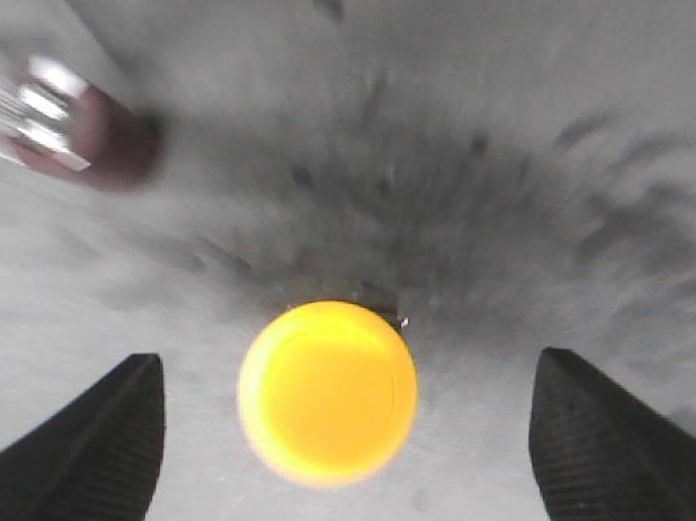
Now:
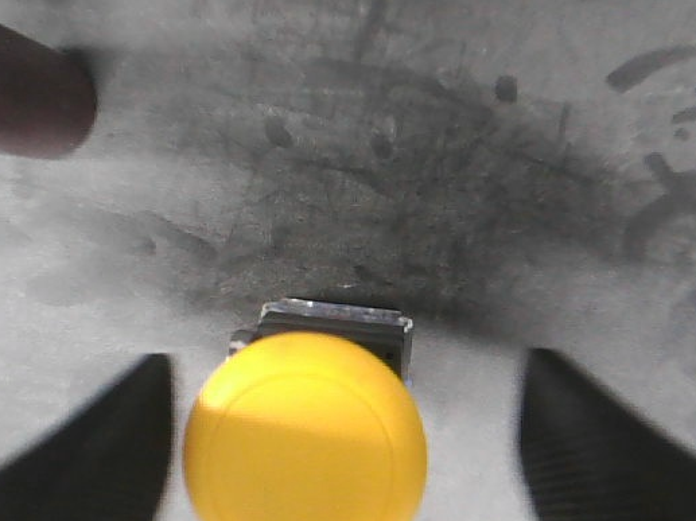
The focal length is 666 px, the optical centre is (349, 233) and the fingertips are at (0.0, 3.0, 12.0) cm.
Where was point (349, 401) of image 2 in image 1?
[363, 345]
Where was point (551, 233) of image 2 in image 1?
[516, 255]
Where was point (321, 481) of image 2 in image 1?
[343, 401]
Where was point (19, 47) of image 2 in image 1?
[118, 113]
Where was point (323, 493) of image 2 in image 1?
[345, 410]
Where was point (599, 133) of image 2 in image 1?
[552, 178]
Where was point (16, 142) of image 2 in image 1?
[97, 180]
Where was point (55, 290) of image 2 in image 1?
[121, 298]
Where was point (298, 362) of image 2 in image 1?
[326, 319]
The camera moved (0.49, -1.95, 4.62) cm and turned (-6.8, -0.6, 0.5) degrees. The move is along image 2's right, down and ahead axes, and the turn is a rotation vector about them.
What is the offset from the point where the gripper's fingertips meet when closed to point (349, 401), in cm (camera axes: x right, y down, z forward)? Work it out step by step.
Match in image 1: (363, 345)
Lens distortion: small
Corrected for the turn = (363, 345) rotated by (6.8, 0.6, -0.5) degrees = (370, 265)
Parallax in y = 265 - 401 = -136 px
Pixels from centre = 265 - 233 = 32 px
Depth = (focal length * move down - pixels from centre * move ahead) / parallax = (666 * (-1.95) - 32 * 4.62) / (-136) = (-1298.7 - 147.84) / (-136) = -1446.54 / (-136) = 10.6 cm
Right of the camera = (x - centre x) * depth / focal length = (349 - 349) * 10.6 / 666 = 0.0 cm
Down from the camera = (y - centre y) * depth / focal length = (401 - 233) * 10.6 / 666 = 2.7 cm
From the fingertips = (right, down, depth) - fingertips = (0.0, 2.7, 10.6) - (0.0, 3.0, 12.0) = (0.0, -0.3, -1.4) cm
If I closed now, would that point be between the fingertips? yes
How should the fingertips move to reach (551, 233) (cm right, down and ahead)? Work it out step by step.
Match in image 1: (516, 255)
Lens distortion: small
Corrected for the turn = (516, 255) rotated by (6.8, 0.6, -0.5) degrees = (524, 174)
Parallax in y = 174 - 233 = -59 px
Pixels from centre = 174 - 233 = -59 px
Depth = (focal length * move down - pixels from centre * move ahead) / parallax = (666 * (-1.95) - (-59) * 4.62) / (-59) = (-1298.7 - (-272.58)) / (-59) = -1026.12 / (-59) = 17.4 cm
Right of the camera = (x - centre x) * depth / focal length = (551 - 349) * 17.4 / 666 = 5.3 cm
Down from the camera = (y - centre y) * depth / focal length = (233 - 233) * 17.4 / 666 = 0.0 cm
From the fingertips = (right, down, depth) - fingertips = (5.3, 0.0, 17.4) - (0.0, 3.0, 12.0) = (5.3, -3.0, 5.4) cm
If I closed now, would that point be between the fingertips? no
